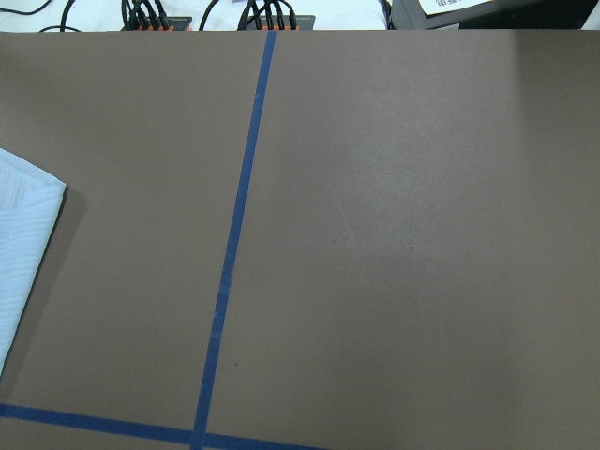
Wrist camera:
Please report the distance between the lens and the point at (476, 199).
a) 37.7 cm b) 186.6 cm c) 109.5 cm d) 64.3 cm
a
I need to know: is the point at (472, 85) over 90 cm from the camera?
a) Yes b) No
b
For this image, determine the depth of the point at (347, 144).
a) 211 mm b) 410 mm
b
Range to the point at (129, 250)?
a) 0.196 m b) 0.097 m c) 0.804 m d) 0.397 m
d
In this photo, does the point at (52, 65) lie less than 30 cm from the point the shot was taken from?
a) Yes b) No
b
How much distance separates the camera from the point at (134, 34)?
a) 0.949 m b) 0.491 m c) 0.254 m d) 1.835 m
b
